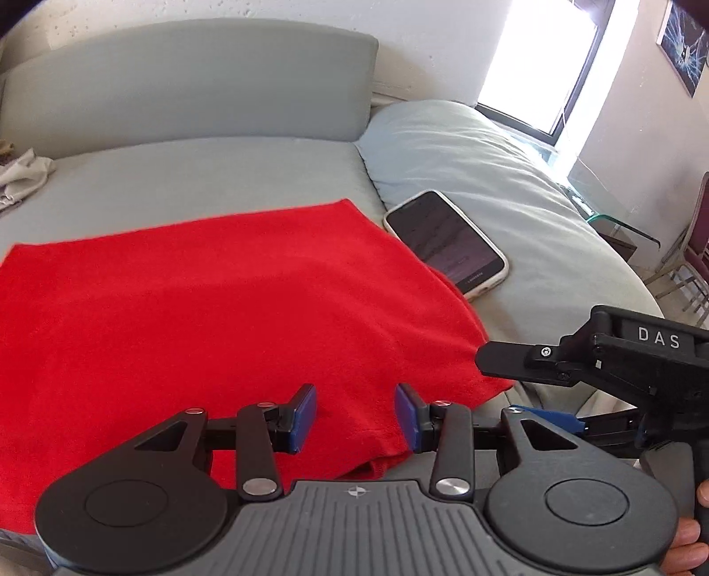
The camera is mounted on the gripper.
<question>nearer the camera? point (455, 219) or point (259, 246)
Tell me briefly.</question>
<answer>Point (455, 219) and point (259, 246) differ in depth, and the closer of them is point (259, 246).</answer>
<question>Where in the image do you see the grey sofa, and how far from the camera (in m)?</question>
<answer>(186, 173), 0.37 m</answer>
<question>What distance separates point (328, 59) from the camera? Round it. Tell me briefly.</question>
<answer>From the viewpoint of this photo, point (328, 59) is 0.49 m away.</answer>
